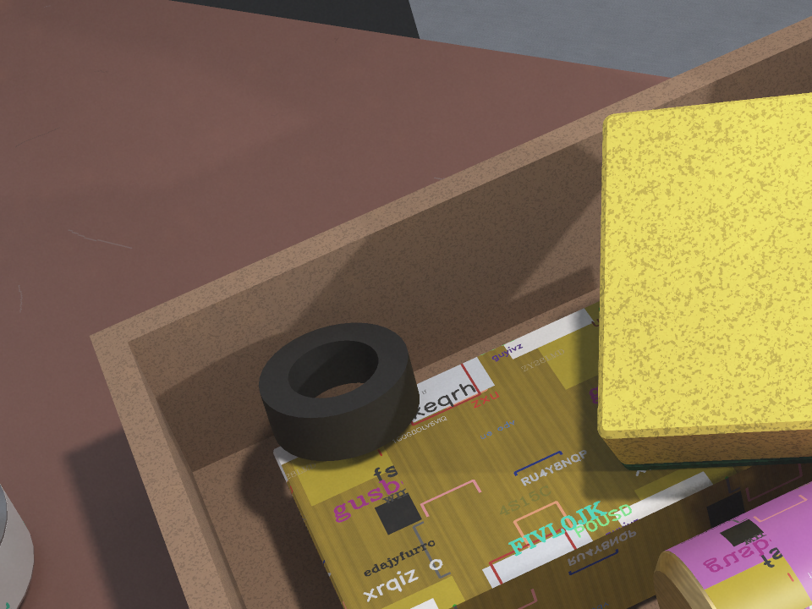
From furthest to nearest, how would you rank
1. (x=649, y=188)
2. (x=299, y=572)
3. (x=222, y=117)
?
(x=222, y=117), (x=299, y=572), (x=649, y=188)

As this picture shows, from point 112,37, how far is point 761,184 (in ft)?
1.48

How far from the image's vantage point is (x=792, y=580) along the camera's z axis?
500 mm

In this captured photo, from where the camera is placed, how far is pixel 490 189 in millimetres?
656

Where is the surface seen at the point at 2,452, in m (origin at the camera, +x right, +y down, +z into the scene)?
(-0.161, 0.059, 0.725)

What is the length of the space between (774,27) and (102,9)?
1489 millimetres

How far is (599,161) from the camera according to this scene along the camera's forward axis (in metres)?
0.67

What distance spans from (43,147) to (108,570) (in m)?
0.27

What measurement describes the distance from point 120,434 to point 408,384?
152 mm

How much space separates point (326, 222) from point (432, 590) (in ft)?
0.81

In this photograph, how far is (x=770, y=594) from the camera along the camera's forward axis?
1.638ft

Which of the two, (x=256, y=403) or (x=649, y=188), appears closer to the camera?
(x=649, y=188)

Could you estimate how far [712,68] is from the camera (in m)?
0.67

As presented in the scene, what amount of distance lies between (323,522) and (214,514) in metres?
0.08

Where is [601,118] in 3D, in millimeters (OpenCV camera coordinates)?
(72, -68, 664)

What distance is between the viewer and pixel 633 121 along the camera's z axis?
589 millimetres

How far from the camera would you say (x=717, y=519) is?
22.92 inches

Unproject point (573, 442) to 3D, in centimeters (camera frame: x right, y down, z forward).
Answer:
(5.5, 4.6, 60.0)

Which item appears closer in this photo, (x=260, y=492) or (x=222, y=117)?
(x=260, y=492)

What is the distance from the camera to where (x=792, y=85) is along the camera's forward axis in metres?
0.68

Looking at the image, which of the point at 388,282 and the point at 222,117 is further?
the point at 222,117

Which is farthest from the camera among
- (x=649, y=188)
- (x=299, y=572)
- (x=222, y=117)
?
(x=222, y=117)

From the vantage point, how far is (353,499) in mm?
606
